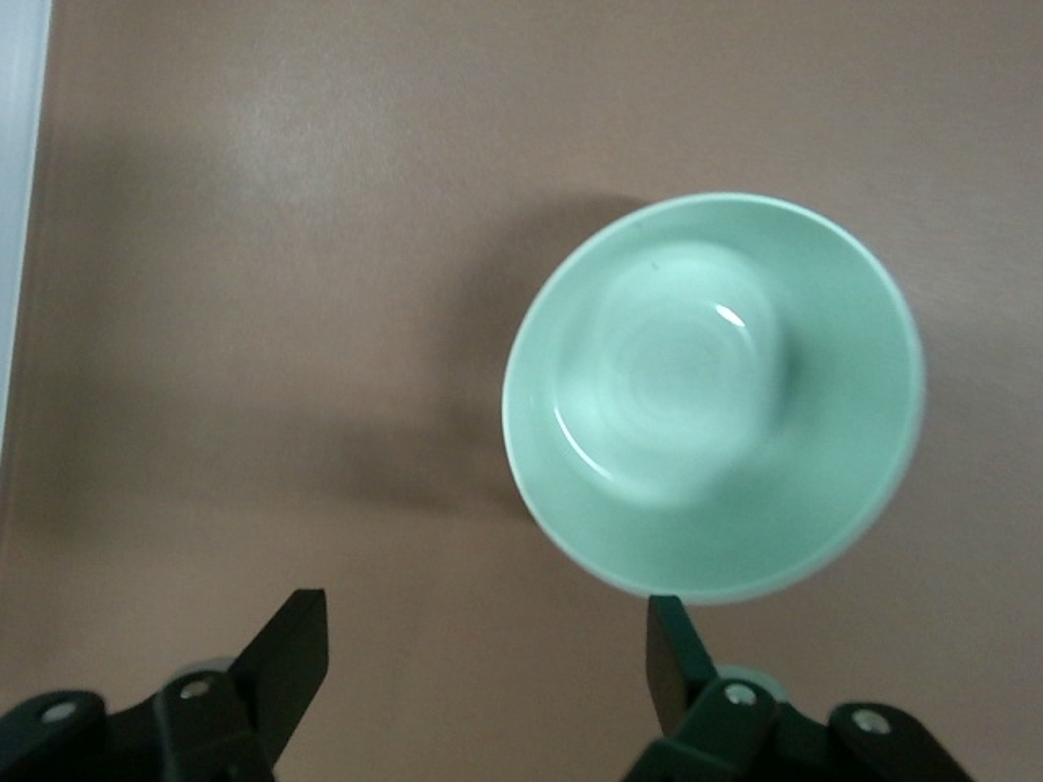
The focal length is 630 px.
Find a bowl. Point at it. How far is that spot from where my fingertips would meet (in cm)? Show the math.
Where the fingertips would meet: pixel (487, 636), depth ~ 16.4 cm
Bowl: pixel (714, 375), depth ~ 21.8 cm
Forward = object depth - fingertip depth = 21.8 - 16.4 = 5.4 cm
Right of the fingertips ~ 7.5 cm
Down from the fingertips ~ -7.0 cm
Total distance = sqrt(forward**2 + right**2 + down**2) = sqrt(5.4**2 + 7.5**2 + (-7.0)**2) = 11.6 cm
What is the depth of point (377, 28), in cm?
19.4
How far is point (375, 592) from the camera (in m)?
0.239
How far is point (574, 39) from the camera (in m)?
0.195
